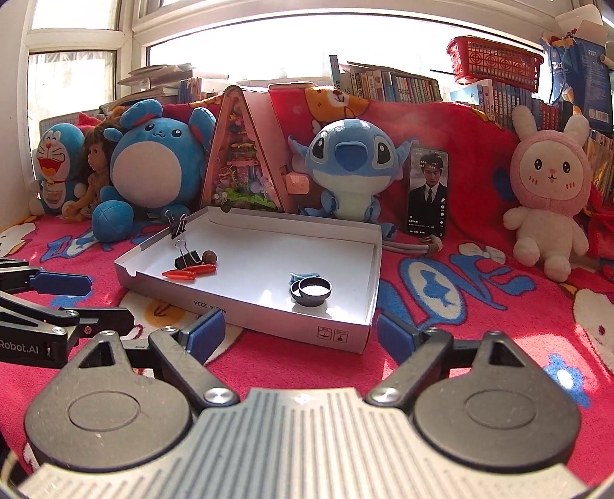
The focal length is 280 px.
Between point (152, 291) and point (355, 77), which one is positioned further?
point (355, 77)

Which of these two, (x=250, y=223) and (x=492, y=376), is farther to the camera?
(x=250, y=223)

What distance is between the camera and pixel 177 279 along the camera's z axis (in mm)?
325

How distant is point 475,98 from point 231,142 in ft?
1.549

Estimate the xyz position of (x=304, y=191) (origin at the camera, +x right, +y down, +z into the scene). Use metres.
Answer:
(0.002, -0.088, 0.476)

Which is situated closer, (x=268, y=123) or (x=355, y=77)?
(x=268, y=123)

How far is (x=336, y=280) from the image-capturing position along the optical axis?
0.343m

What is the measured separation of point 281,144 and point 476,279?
0.390m

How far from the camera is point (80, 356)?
0.203ft

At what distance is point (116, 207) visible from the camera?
408 millimetres

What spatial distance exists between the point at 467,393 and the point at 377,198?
46.8 centimetres

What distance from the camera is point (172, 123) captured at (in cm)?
46.8

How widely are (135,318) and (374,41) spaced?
0.776 m

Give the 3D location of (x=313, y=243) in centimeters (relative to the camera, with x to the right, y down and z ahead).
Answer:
(1.6, -0.1, 42.6)

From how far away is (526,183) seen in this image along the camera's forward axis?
367 mm

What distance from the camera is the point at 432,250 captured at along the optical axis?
1.304 ft

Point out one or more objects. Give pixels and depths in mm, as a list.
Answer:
- shallow white box lid (246, 311): 252 mm
- black binder clip (186, 259): 351 mm

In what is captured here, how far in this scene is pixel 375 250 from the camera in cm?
39.7
